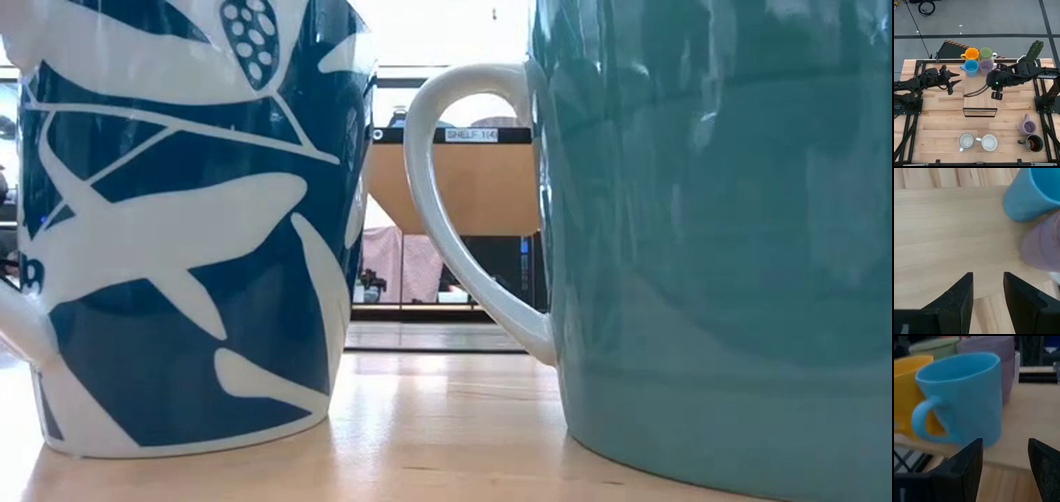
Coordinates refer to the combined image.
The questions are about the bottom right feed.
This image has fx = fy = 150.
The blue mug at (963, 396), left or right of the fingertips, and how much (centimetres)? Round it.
Left: 4 centimetres.
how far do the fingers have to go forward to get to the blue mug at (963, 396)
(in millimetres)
Approx. 33 millimetres.
